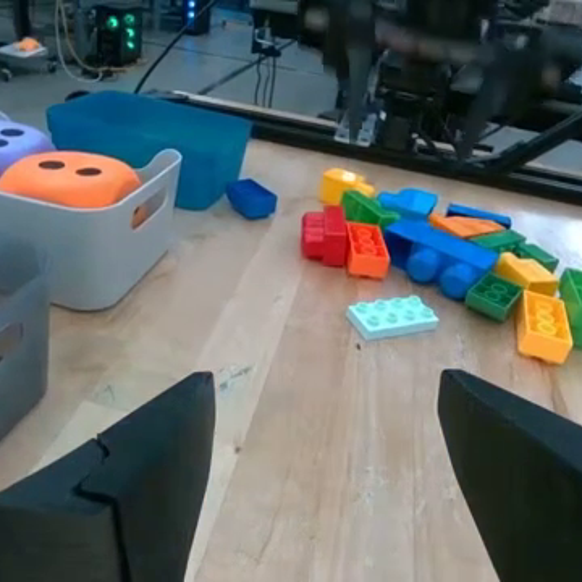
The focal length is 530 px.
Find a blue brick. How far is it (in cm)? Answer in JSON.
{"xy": [253, 199], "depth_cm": 52.7}
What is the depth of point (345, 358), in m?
0.364
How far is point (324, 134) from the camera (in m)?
0.804
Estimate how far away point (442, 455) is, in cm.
30.2
